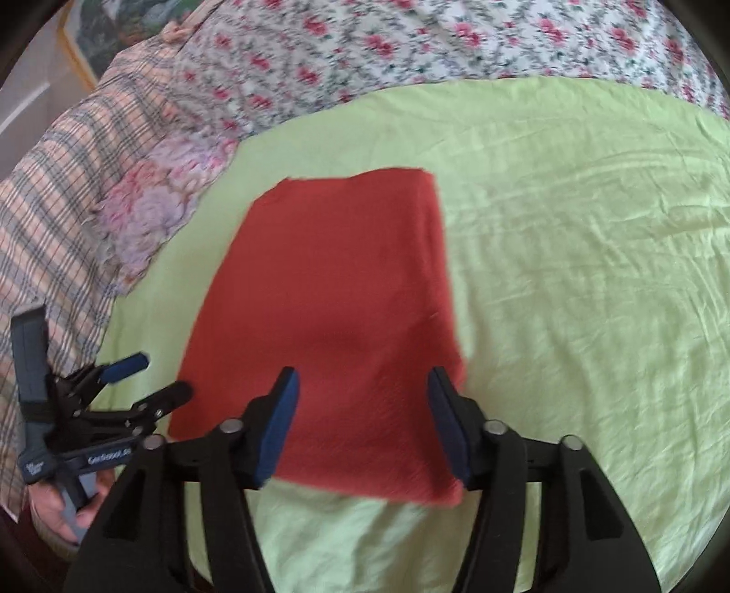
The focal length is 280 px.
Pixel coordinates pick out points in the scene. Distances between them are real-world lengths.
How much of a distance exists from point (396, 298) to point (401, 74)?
1.378 feet

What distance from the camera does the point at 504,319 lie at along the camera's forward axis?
0.18 m

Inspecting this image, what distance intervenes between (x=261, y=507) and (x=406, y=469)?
0.408 ft

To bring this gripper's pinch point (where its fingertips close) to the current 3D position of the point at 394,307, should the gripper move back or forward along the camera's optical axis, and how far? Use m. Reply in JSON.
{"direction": "forward", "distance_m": 0.054}

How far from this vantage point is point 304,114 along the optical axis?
47.1 centimetres

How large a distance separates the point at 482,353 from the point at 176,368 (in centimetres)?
33.3

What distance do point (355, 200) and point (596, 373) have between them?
25.0 cm

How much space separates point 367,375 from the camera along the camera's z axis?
16.5 centimetres

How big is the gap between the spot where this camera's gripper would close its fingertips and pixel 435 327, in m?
0.06

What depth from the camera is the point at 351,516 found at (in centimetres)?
14.4

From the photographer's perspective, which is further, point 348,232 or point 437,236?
point 348,232

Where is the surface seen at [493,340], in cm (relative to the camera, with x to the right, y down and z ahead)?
(9.0, 2.7, 17.6)

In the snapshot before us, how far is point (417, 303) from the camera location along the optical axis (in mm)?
177

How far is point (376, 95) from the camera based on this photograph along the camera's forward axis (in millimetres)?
392

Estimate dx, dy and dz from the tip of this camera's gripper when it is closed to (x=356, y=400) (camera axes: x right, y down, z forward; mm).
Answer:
(-4, 22, 29)

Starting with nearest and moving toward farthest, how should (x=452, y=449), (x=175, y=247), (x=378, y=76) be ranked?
(x=452, y=449)
(x=378, y=76)
(x=175, y=247)

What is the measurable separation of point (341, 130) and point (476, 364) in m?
0.41

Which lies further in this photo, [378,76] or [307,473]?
[378,76]

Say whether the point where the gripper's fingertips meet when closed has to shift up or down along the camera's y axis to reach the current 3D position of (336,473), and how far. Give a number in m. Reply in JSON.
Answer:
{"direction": "down", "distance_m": 0.062}

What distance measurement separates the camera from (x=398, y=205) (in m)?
0.23

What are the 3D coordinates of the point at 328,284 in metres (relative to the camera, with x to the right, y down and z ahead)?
(-0.025, -0.013, 0.214)

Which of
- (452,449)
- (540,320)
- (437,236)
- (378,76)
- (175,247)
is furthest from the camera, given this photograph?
(175,247)

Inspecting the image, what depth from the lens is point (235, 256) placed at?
28.6 centimetres

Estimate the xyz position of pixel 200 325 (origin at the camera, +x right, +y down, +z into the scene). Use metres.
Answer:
(-0.152, 0.023, 0.236)

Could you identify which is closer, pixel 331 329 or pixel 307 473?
pixel 307 473

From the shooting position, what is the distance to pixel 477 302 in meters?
0.20

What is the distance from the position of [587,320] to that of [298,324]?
0.20m
